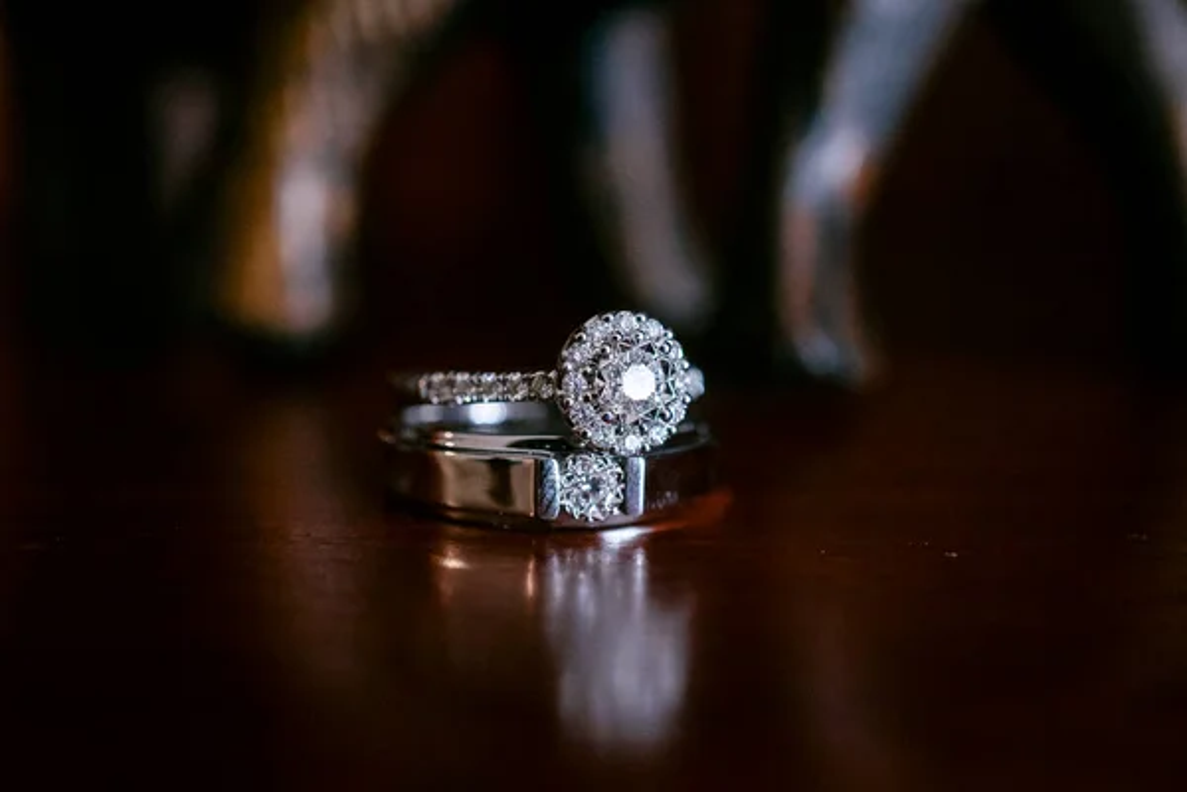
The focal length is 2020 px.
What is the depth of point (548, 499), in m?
0.126
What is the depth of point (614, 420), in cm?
12.9
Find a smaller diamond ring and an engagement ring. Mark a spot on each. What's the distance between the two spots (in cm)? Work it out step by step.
Smaller diamond ring: at (535, 468), depth: about 12.5 cm
Engagement ring: at (592, 383), depth: about 12.9 cm
Offset across the image: about 0.6 cm
Depth offset = 12.9 - 12.5 = 0.4 cm
Straight-line distance = sqrt(offset across the image^2 + depth offset^2) = sqrt(0.6^2 + 0.4^2) = 0.7 cm
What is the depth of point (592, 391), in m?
0.129
